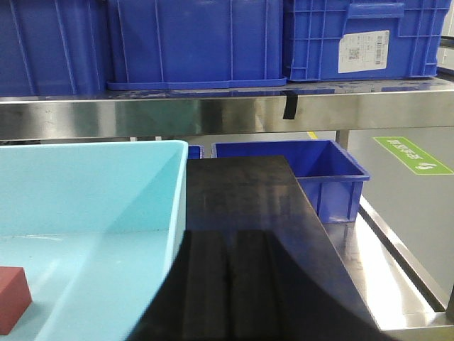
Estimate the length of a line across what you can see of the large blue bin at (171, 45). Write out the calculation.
Actual span ≈ 32.5 cm
Opposite edges: (111, 45), (281, 45)
Span in the image = 281 - 111 = 170 px
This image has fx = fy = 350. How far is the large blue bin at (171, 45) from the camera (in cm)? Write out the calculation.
Depth = focal length * actual span / span in the image = 350 * 32.5 / 170 = 66.9 cm
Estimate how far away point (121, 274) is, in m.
0.314
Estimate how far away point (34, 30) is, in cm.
53.6
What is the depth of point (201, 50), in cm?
67.7
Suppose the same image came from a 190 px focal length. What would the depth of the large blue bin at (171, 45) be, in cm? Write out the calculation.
Depth = focal length * actual span / span in the image = 190 * 32.5 / 170 = 36.3 cm
